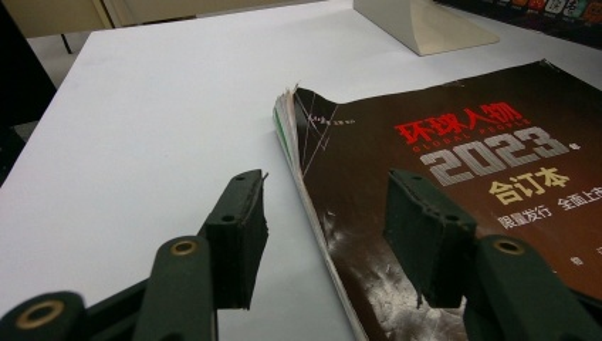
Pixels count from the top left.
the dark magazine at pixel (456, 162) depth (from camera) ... 15.9 cm.
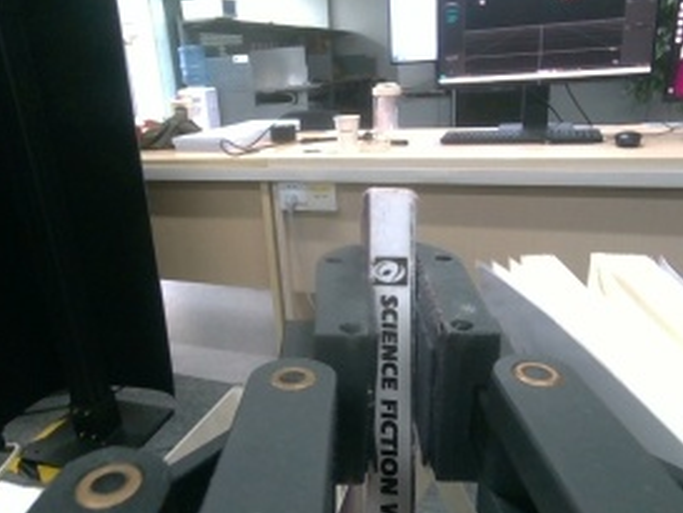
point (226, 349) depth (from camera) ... 202.8 cm.
